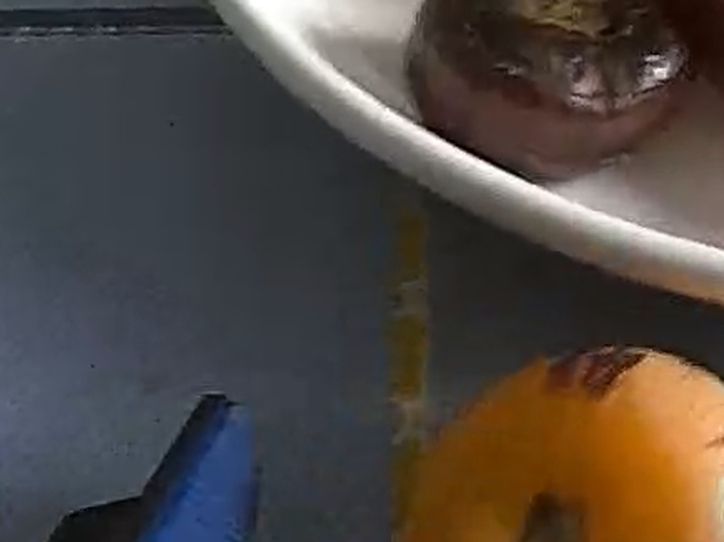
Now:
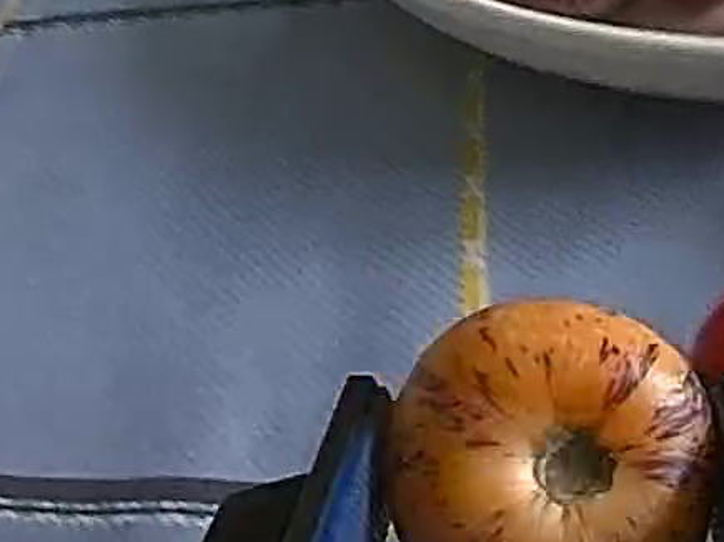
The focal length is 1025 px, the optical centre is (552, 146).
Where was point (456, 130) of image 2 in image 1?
[386, 298]
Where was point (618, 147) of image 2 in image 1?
hidden
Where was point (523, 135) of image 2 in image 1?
[490, 316]
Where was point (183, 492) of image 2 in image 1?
out of view
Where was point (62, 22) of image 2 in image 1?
out of view
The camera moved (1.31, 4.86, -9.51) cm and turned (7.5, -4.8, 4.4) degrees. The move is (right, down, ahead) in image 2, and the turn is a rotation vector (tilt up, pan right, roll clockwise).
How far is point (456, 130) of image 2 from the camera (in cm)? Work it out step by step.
Same point in image 1: (386, 298)
Lens distortion: small
Corrected for the turn = (386, 298) rotated by (-7.5, 4.8, -4.4) degrees = (487, 446)
Parallax in y = 446 − 130 = 316 px
Pixels from centre = 446 − 146 = 300 px
Depth = (focal length × move down − pixels from centre × move ahead) / parallax = (1025 × 4.86 − 300 × (-9.51)) / 316 = (4981.5 − (-2853)) / 316 = 7834.5 / 316 = 24.8 cm
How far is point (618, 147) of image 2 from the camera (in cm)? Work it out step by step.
Same point in image 1: hidden, so can't triangulate
Depth by eye ≈ 24.0 cm
